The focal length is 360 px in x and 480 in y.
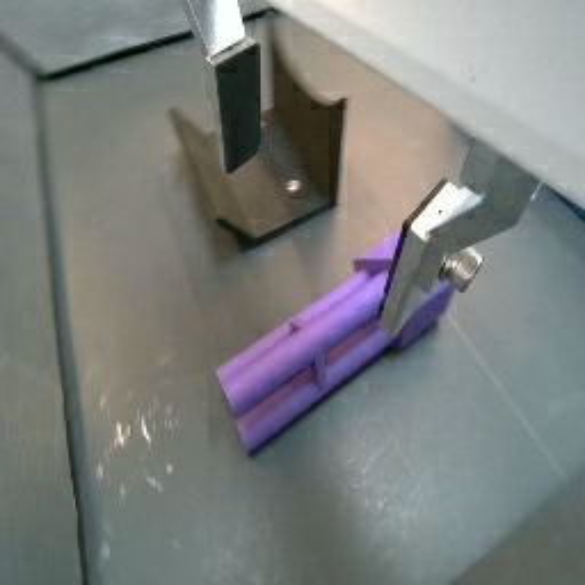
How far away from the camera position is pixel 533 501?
196 millimetres

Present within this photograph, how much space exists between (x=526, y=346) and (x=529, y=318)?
0.019 meters

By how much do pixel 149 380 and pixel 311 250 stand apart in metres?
0.139

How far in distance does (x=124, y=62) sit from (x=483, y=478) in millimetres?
481

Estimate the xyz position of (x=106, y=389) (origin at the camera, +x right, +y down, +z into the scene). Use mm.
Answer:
(-117, 47, 233)

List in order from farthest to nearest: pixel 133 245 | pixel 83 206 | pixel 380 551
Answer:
pixel 83 206 > pixel 133 245 > pixel 380 551

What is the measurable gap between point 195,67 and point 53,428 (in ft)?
1.112

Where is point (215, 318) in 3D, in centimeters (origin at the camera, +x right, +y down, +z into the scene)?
(-5.0, 1.3, 25.7)

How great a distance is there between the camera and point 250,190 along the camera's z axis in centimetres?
30.8

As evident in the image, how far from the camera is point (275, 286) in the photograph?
0.269 meters

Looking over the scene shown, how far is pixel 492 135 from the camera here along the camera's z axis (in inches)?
2.53

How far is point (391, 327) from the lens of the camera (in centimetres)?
12.8

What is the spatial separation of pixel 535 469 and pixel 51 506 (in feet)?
0.871

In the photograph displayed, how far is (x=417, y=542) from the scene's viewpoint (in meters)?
0.188

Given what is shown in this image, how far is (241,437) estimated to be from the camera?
0.216 meters

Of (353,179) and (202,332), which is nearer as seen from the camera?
(202,332)

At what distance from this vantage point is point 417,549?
18.6 cm

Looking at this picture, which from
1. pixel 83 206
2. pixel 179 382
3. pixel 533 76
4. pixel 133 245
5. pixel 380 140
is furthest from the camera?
pixel 380 140

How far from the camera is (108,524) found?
0.640ft

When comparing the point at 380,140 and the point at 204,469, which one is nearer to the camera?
the point at 204,469

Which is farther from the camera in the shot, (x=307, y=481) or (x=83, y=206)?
(x=83, y=206)

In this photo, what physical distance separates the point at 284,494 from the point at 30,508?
0.422 ft

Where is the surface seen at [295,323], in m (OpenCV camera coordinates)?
(0.006, 0.013, 0.218)
